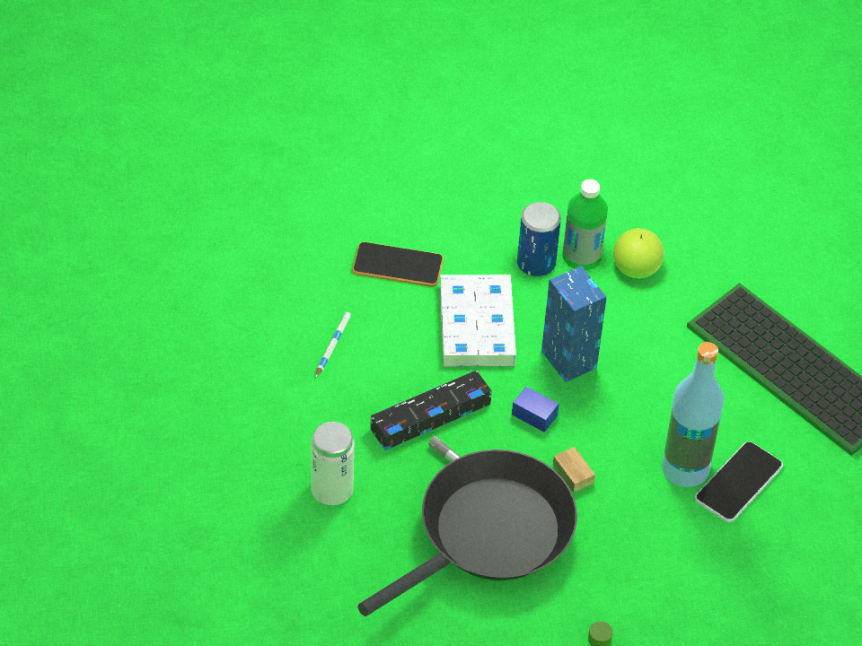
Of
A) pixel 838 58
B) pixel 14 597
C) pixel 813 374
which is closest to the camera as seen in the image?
pixel 14 597

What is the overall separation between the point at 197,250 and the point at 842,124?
3.840 ft

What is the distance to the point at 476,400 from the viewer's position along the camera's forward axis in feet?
13.612

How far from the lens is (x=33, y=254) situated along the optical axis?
14.256 feet

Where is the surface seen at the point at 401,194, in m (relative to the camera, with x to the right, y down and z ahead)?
(-0.050, -0.222, 4.459)

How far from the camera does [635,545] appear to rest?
4019 millimetres

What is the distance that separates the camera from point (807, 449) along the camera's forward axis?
4.147 m

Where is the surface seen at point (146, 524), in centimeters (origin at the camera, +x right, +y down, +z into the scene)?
(-43.9, 31.2, 401.0)

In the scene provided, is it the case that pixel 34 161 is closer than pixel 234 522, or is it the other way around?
pixel 234 522

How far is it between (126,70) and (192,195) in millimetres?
323

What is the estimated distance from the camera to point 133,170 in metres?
4.473

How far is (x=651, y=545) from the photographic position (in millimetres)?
4020

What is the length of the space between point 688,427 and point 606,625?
33.2 centimetres

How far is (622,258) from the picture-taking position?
169.83 inches

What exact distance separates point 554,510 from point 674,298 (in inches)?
19.34

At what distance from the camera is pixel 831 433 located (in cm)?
415.1

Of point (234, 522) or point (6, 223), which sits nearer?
point (234, 522)

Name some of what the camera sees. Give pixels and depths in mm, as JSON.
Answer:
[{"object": "box", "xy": [430, 410], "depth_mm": 4122}]
